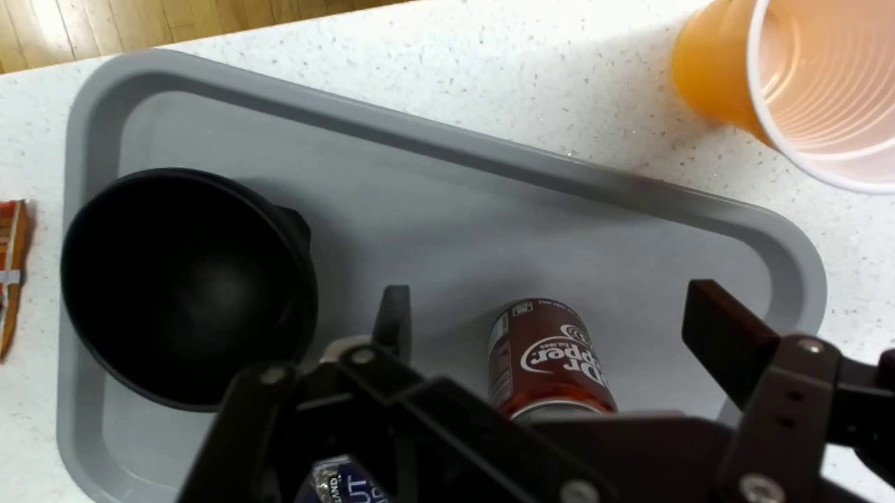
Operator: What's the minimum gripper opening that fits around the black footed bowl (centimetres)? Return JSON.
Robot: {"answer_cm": 12.2}
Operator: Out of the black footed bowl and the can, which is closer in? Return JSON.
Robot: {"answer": "can"}
